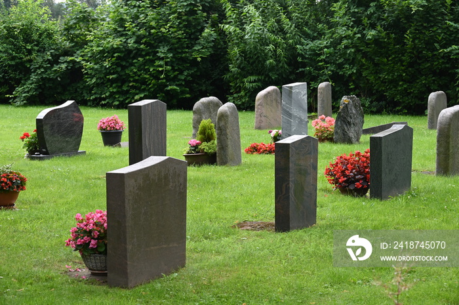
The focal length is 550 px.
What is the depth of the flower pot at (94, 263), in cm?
550.8
